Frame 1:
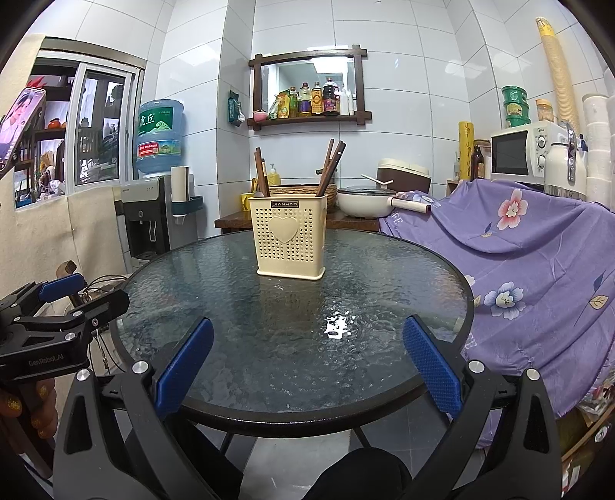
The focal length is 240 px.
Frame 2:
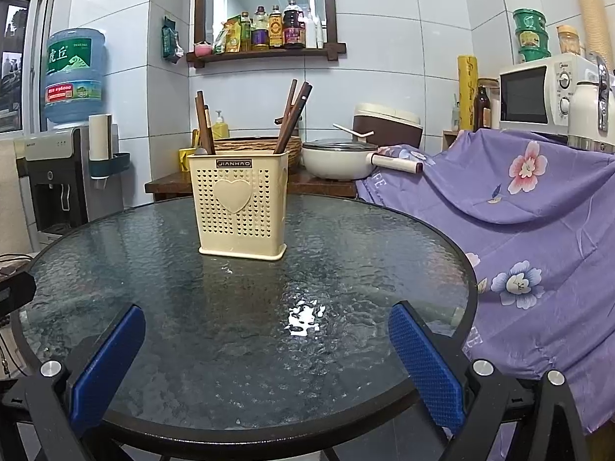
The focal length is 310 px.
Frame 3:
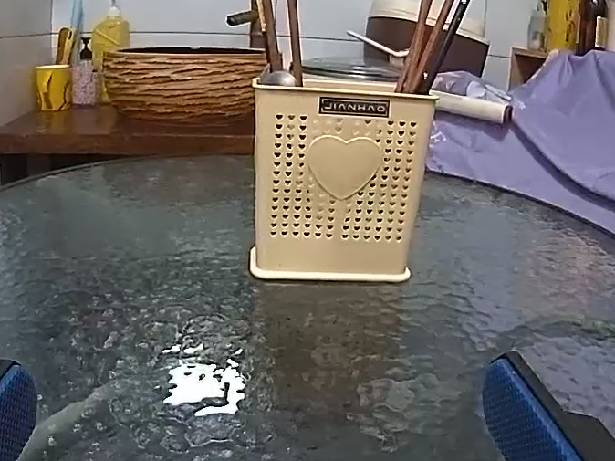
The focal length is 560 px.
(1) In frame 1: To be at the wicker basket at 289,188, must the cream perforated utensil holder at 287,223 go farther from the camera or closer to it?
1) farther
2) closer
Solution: 1
